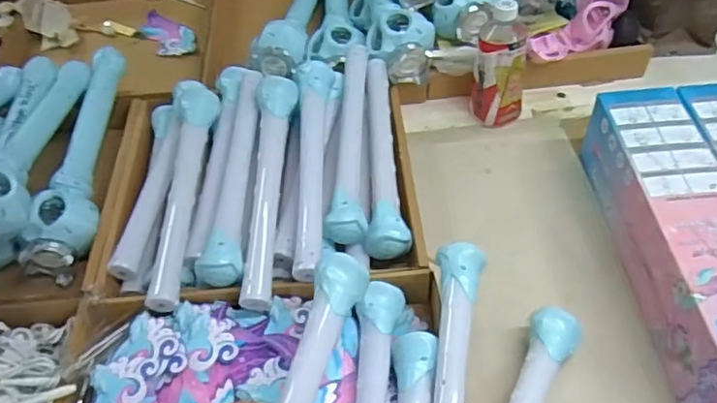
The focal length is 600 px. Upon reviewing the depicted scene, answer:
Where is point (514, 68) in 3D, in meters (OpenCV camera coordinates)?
(0.211, -0.181, 0.819)

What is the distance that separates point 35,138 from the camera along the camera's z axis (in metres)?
0.78

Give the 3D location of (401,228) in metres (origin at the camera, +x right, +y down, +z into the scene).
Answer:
(0.050, 0.031, 0.708)

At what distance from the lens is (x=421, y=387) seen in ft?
1.89

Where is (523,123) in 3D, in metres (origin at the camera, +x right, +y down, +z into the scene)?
(0.241, -0.114, 0.882)

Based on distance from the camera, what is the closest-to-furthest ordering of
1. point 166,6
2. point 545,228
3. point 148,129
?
point 545,228
point 148,129
point 166,6

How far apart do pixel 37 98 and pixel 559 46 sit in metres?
0.76

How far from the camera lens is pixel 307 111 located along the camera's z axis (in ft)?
2.53

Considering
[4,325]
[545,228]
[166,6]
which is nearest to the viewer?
[4,325]

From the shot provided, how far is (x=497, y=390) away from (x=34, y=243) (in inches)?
21.57

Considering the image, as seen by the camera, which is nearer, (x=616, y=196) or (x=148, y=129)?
(x=616, y=196)

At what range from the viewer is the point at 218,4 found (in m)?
1.03

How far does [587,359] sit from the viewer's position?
655mm

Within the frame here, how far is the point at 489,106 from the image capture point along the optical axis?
2.820 feet

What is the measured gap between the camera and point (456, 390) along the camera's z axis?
1.853 ft

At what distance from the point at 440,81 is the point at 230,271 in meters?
0.44

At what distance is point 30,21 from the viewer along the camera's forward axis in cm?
106.0

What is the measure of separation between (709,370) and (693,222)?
0.15m

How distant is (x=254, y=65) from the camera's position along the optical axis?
864mm

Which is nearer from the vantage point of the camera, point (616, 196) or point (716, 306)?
point (716, 306)

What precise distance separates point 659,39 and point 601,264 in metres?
0.45

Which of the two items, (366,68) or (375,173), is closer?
(375,173)

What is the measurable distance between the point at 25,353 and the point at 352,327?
343 mm
